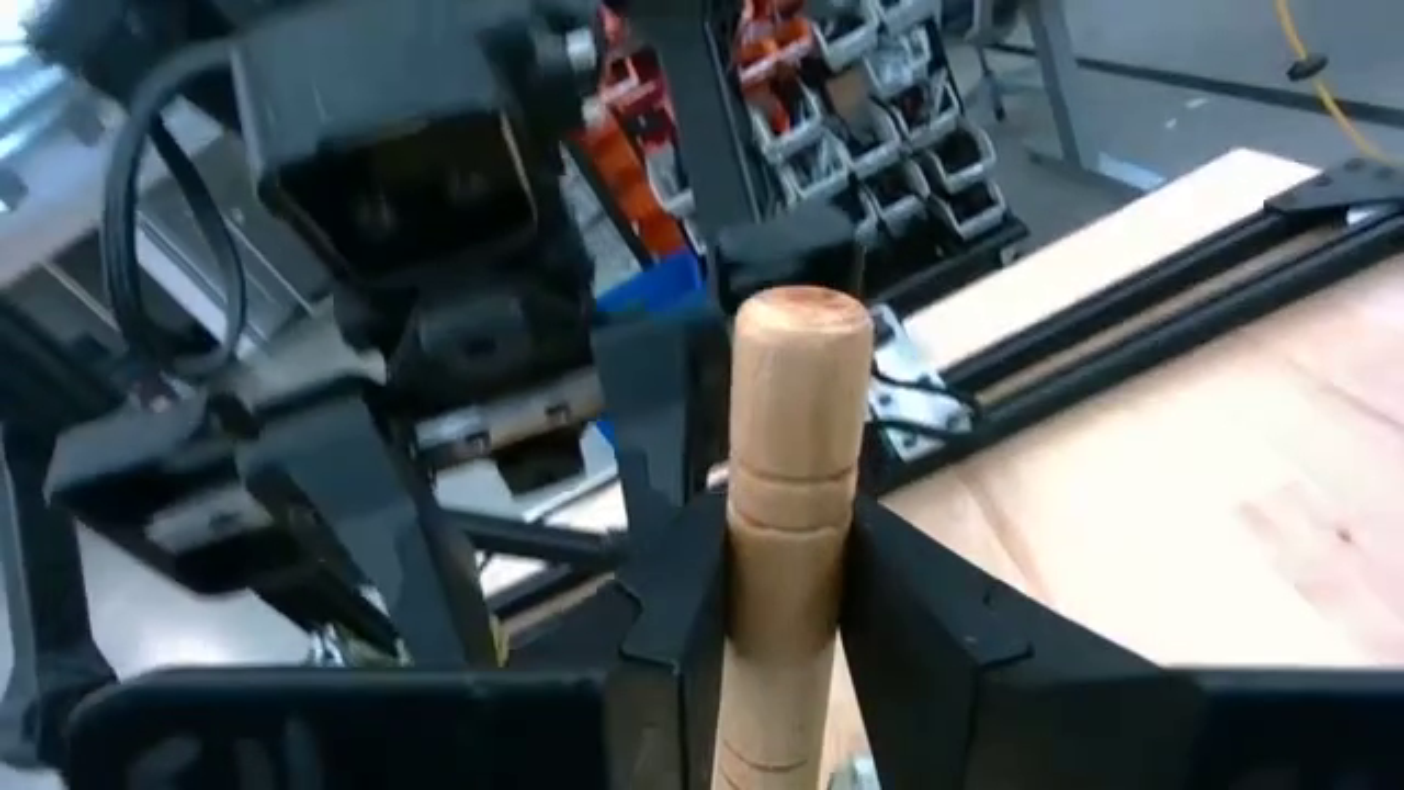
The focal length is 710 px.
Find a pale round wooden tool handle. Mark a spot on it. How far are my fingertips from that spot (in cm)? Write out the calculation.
Where the fingertips would meet: at (774, 520), depth ≈ 10.9 cm
Pale round wooden tool handle: at (801, 347), depth ≈ 7.9 cm
Ahead = object depth − fingertip depth = 7.9 − 10.9 = -3.0 cm
Right of the fingertips ≈ 0.0 cm
Down from the fingertips ≈ -2.4 cm
Total distance = √(ahead² + right² + down²) = √((-3.0)² + 0.0² + (-2.4)²) = 3.8 cm
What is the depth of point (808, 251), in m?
0.161
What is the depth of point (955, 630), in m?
0.063
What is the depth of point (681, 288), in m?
2.307
